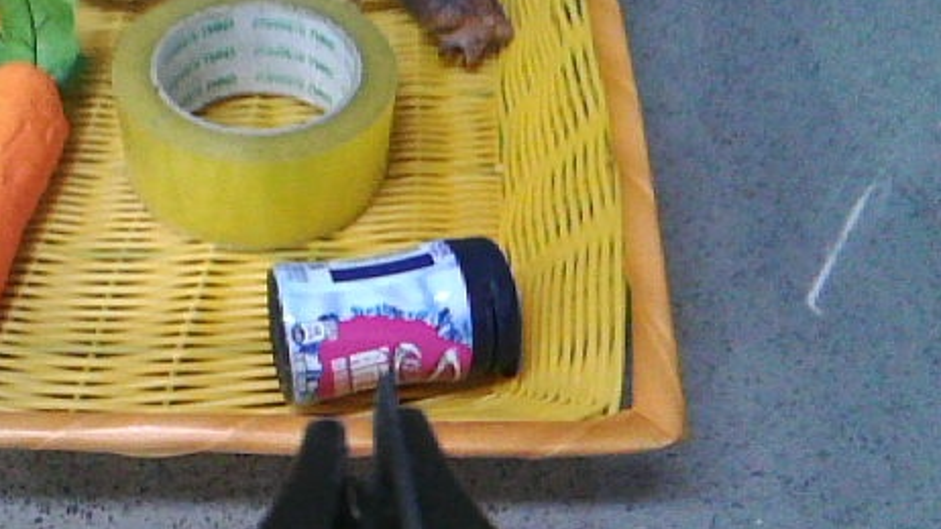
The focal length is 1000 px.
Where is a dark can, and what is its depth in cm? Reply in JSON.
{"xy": [426, 314], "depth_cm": 31.5}
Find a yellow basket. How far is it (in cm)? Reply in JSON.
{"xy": [127, 338], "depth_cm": 36.0}
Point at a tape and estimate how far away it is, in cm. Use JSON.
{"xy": [237, 186], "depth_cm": 36.0}
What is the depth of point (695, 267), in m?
0.395
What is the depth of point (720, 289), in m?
0.388
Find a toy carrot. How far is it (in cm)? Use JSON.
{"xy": [11, 139], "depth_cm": 38.0}
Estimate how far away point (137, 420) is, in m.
0.273
